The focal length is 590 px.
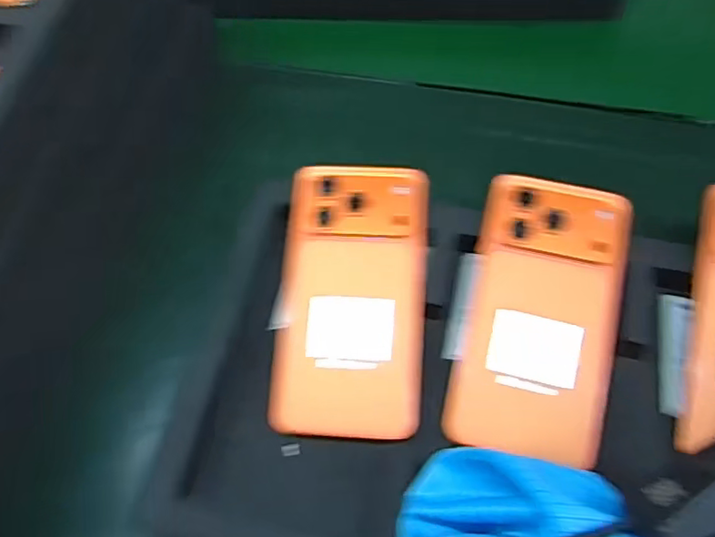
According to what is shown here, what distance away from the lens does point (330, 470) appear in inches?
12.51

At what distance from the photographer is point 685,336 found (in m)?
0.34

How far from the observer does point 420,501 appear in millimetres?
274

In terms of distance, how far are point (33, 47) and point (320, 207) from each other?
0.577ft

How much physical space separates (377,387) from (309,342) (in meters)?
0.05

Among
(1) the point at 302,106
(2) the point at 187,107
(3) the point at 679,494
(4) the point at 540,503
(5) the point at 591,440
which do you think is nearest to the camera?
(3) the point at 679,494

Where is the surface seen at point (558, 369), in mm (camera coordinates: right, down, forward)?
(110, 55, 323)

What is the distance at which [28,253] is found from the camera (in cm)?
32.0

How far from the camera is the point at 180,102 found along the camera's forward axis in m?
0.41

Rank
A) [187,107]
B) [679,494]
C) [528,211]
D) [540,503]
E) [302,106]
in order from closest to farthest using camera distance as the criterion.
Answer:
[679,494], [540,503], [528,211], [187,107], [302,106]

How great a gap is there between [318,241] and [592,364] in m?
0.17

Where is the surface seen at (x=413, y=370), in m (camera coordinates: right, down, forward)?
(0.031, 0.057, 0.328)

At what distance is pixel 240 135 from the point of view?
44.6cm

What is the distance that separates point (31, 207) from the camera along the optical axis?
0.32 meters

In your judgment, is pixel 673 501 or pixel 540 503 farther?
pixel 540 503

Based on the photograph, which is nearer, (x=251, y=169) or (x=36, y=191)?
(x=36, y=191)

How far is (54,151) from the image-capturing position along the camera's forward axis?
332 mm

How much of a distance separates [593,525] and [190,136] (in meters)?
0.34

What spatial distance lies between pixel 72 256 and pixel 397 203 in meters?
0.19

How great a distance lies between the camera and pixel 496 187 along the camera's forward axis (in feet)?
1.17

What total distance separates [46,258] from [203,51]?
0.646 feet

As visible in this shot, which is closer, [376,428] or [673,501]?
[673,501]

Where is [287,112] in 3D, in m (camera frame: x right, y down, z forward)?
(-0.056, -0.124, 0.469)
